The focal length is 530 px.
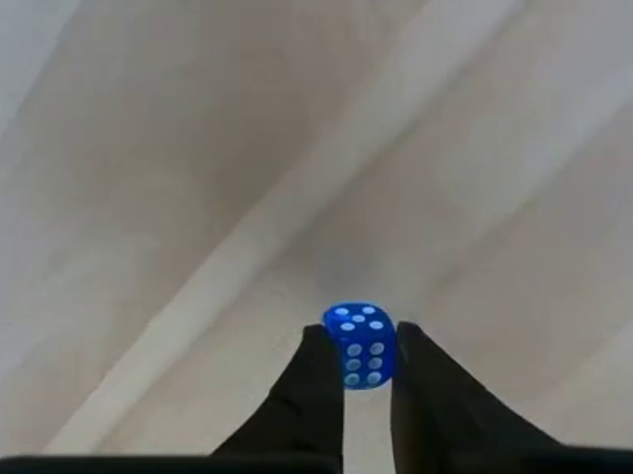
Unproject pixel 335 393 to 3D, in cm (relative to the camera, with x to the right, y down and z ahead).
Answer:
(0.3, 2.3, 7.5)

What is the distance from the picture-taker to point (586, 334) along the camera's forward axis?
132 millimetres

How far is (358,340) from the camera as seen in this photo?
0.10 meters

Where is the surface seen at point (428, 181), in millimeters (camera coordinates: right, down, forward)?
(23, -11, 109)

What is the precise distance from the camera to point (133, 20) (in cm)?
8.9

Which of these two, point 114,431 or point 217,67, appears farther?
point 114,431

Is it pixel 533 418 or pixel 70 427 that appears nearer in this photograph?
pixel 70 427

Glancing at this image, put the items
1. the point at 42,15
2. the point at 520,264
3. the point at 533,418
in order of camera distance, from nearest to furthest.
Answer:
the point at 42,15 < the point at 520,264 < the point at 533,418

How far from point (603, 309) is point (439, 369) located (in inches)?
2.71

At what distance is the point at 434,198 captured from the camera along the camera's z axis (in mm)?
110

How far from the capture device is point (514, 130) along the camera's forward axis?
107mm

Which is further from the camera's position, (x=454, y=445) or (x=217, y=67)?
(x=217, y=67)

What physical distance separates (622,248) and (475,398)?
72 mm

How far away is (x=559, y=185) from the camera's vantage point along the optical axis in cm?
11.3

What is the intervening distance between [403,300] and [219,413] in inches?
2.10

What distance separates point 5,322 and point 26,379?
16 millimetres

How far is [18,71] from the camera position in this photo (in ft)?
0.29

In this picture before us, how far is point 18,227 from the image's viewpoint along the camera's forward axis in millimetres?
100

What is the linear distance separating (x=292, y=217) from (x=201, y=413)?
0.06m

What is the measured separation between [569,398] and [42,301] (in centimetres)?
13.4

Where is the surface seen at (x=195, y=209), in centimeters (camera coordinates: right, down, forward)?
(-2.4, -0.5, 10.4)

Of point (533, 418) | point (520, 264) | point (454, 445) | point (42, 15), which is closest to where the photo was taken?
point (454, 445)

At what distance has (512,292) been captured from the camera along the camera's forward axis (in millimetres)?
124
